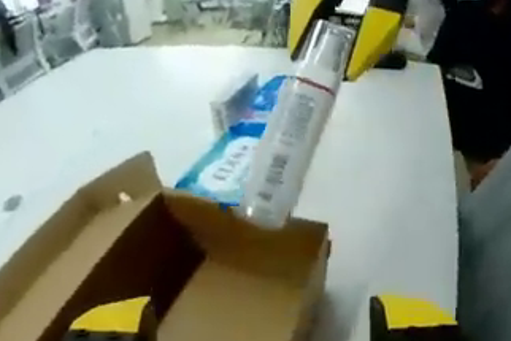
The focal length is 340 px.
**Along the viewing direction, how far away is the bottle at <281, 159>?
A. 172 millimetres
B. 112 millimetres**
A

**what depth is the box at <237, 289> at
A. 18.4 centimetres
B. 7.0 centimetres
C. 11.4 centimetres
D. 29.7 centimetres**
D

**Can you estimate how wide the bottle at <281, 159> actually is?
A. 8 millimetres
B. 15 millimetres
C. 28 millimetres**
C

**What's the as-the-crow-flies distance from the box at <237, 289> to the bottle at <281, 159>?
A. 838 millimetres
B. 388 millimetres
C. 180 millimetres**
C

